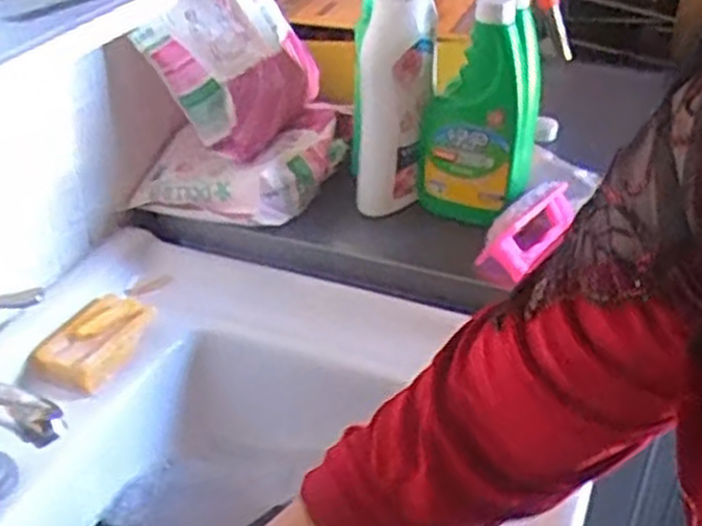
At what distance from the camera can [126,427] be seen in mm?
713

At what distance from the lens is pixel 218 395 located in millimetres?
761

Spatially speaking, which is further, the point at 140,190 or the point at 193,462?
the point at 140,190

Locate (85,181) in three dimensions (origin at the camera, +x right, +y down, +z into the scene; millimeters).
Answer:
(-248, -76, 774)

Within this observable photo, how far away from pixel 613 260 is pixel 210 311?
1.673 feet

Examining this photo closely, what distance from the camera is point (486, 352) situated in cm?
42.0

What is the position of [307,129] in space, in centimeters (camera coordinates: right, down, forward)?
(-4.6, -14.1, 88.0)

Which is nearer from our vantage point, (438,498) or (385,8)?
(438,498)

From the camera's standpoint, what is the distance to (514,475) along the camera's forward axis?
43.2cm

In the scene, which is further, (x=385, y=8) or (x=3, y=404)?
(x=385, y=8)

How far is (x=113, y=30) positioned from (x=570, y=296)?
39.9 cm

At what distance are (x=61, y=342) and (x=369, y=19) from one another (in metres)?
0.413

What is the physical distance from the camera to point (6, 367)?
713 mm

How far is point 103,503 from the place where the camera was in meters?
0.684

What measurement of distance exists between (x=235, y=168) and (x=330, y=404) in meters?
0.248

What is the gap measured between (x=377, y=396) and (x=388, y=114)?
0.876 ft

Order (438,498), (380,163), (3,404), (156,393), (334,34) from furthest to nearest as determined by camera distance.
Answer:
(334,34)
(380,163)
(156,393)
(3,404)
(438,498)

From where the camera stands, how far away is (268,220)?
801 millimetres

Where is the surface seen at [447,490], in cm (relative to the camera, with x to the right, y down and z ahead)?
(5.2, 12.3, 45.3)

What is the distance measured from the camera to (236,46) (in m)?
0.828

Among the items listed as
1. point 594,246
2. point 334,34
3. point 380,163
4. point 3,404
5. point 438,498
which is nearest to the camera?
point 594,246

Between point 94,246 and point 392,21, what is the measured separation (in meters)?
0.357

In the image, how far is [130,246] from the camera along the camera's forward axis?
0.829 m
